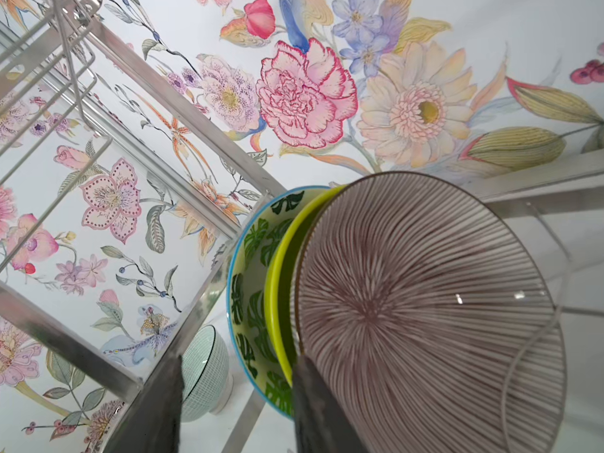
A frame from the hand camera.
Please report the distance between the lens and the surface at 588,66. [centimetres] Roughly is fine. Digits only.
26
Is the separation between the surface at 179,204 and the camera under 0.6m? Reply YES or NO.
NO
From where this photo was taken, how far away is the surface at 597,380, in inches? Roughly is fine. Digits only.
8
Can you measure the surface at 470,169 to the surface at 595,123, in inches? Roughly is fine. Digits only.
4
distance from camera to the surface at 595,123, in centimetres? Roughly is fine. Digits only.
29
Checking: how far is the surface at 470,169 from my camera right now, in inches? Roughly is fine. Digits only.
14
